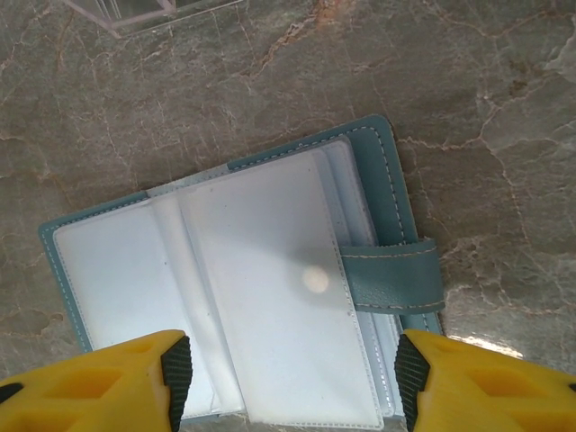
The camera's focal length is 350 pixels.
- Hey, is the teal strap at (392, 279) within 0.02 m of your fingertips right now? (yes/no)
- no
